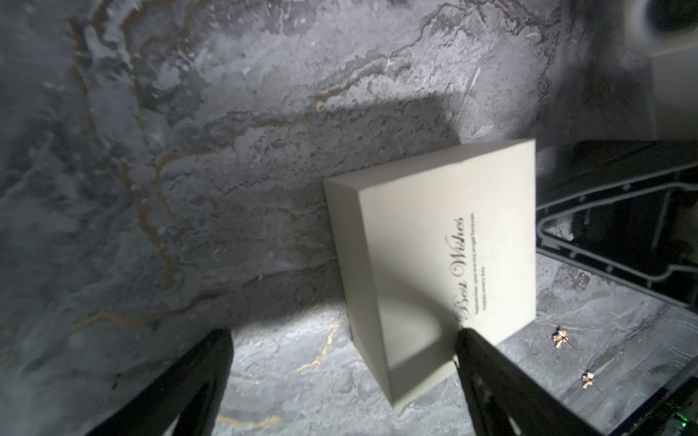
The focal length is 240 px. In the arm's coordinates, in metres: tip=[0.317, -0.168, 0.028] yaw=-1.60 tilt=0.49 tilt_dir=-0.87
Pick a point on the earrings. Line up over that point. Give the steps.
Earrings: pixel (561, 337)
Where the gripper would land: (328, 316)
Error right in the picture ~ 0.192 m
Error up in the picture ~ -0.060 m
Picture right, in the arm's axes = (cos(yaw), sin(yaw)) = (cos(-1.60), sin(-1.60)) = (-0.029, -1.000)
Picture up, in the arm's axes = (-sin(yaw), cos(yaw)) = (1.000, -0.029)
Move = error right * picture right + error up * picture up = 0.192 * (-0.029, -1.000) + (-0.060) * (1.000, -0.029) = (-0.066, -0.190) m
Target = tip + move = (0.317, -0.168) + (-0.066, -0.190) = (0.251, -0.358) m
Length of the move = sqrt((-0.066)**2 + (-0.190)**2) = 0.201 m
Lined up before the move (within 0.02 m)? 0.201 >= 0.02, so no
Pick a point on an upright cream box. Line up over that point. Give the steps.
Upright cream box: pixel (415, 245)
Where the gripper would land: (328, 316)
Error right in the picture ~ 0.018 m
Error up in the picture ~ 0.040 m
Picture right, in the arm's axes = (cos(yaw), sin(yaw)) = (cos(-1.60), sin(-1.60)) = (-0.029, -1.000)
Picture up, in the arm's axes = (-sin(yaw), cos(yaw)) = (1.000, -0.029)
Move = error right * picture right + error up * picture up = 0.018 * (-0.029, -1.000) + 0.040 * (1.000, -0.029) = (0.039, -0.019) m
Target = tip + move = (0.317, -0.168) + (0.039, -0.019) = (0.356, -0.187) m
Length of the move = sqrt(0.039**2 + (-0.019)**2) = 0.043 m
Lined up before the move (within 0.02 m)? 0.043 >= 0.02, so no
